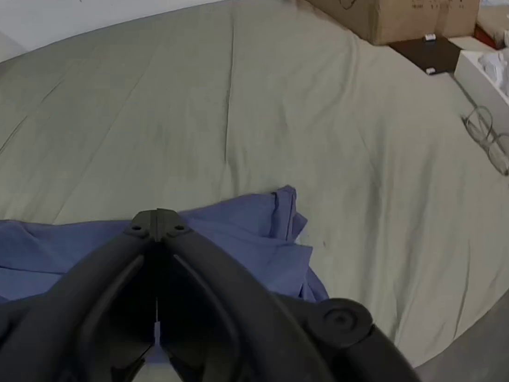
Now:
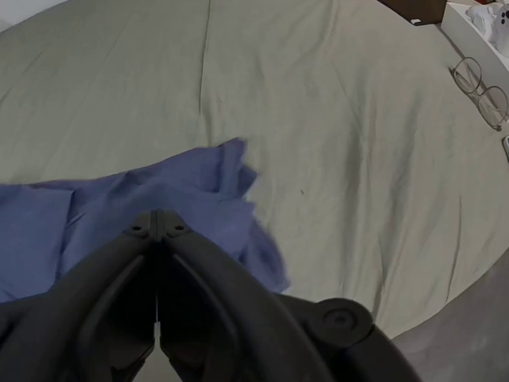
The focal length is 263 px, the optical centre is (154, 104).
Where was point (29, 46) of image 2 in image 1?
[46, 75]
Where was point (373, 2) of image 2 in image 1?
[389, 51]
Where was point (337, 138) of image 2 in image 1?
[358, 192]
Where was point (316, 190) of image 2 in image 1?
[338, 243]
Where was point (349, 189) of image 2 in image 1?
[369, 241]
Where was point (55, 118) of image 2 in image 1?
[73, 155]
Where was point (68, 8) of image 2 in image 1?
[87, 40]
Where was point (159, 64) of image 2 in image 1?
[182, 109]
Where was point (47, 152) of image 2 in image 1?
[65, 190]
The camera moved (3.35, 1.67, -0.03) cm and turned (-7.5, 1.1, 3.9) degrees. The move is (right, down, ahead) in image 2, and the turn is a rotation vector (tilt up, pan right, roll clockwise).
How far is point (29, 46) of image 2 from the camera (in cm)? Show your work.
Same point in image 1: (46, 75)
Lens distortion: too large to triangulate
Depth ≈ 80.9 cm
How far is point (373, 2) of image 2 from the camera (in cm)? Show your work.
Same point in image 1: (389, 51)
Lens distortion: too large to triangulate
Depth ≈ 45.2 cm
